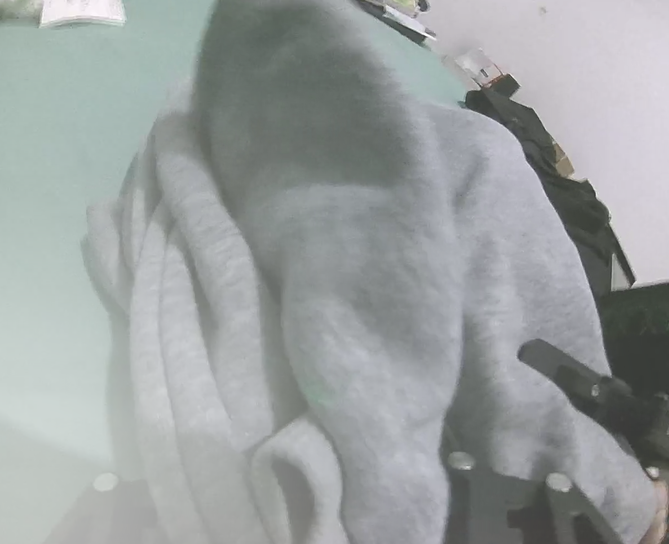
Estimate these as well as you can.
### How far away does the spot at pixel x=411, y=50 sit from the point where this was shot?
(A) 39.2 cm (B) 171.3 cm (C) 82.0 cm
C

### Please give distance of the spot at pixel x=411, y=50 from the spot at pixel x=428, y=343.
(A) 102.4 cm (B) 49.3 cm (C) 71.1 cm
A

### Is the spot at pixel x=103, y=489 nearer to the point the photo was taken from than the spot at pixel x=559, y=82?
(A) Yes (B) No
A

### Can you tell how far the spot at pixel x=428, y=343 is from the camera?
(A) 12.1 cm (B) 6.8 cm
B

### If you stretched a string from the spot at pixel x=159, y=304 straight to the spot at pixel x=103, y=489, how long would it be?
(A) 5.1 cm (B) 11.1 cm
A

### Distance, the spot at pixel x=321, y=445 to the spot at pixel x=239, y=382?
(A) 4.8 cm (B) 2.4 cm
B

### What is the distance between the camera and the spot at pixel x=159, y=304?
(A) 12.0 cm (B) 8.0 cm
B

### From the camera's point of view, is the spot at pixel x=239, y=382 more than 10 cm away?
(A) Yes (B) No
B

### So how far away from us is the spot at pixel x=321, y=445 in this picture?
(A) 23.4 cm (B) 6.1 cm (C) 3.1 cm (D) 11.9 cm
B

